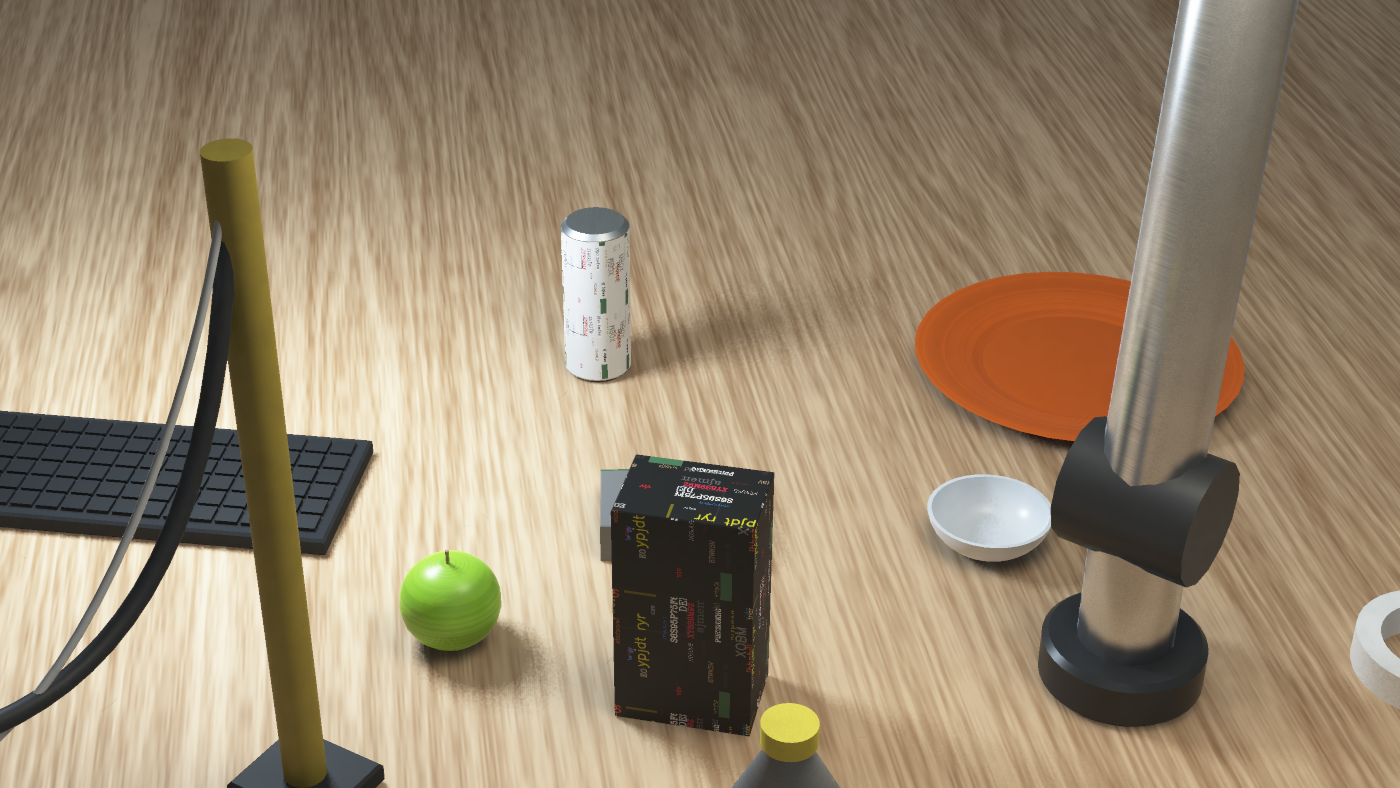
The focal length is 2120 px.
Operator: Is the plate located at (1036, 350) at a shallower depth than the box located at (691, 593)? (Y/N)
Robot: N
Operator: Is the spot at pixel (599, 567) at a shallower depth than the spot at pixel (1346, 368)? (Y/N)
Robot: Y
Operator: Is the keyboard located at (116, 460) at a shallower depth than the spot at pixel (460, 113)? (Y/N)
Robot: Y
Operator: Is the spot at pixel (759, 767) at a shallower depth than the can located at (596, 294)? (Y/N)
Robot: Y
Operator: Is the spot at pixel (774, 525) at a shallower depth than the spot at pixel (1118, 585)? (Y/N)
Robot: N
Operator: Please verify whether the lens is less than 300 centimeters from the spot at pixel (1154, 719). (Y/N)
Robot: Y
